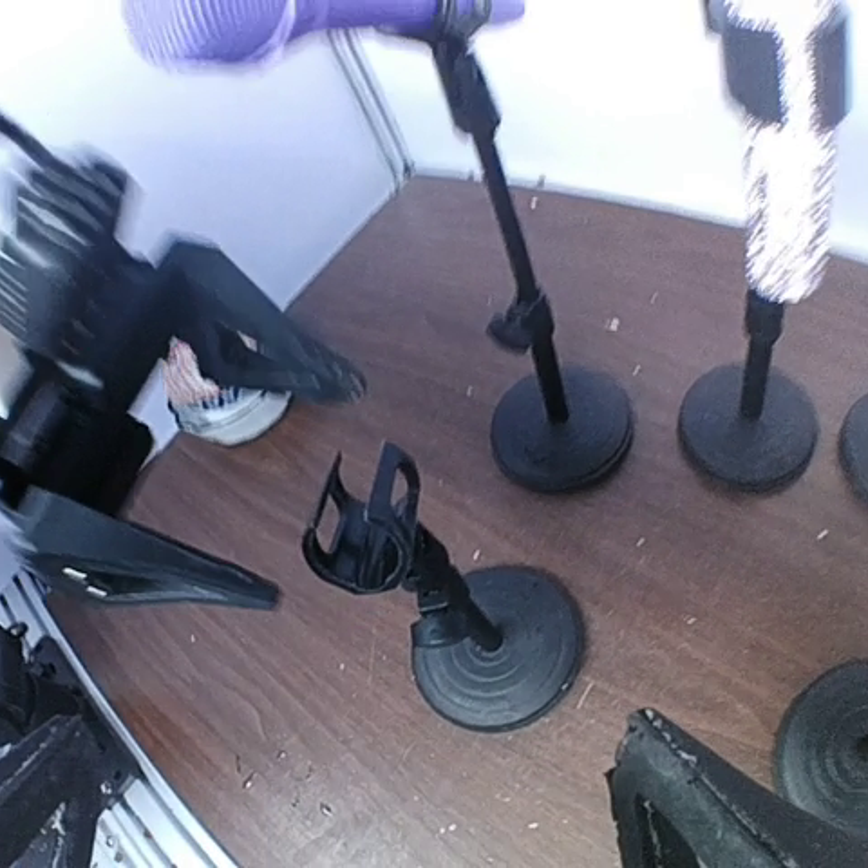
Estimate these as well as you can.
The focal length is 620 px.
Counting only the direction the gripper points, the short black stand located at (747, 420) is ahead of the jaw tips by 11.1 in.
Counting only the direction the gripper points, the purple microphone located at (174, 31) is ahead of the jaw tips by 3.8 in.
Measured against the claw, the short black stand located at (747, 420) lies right.
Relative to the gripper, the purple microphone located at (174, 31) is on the left.
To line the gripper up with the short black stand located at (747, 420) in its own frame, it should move 11.2 in right and 2.2 in down.
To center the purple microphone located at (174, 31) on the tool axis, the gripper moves 1.8 in left and 5.0 in up.
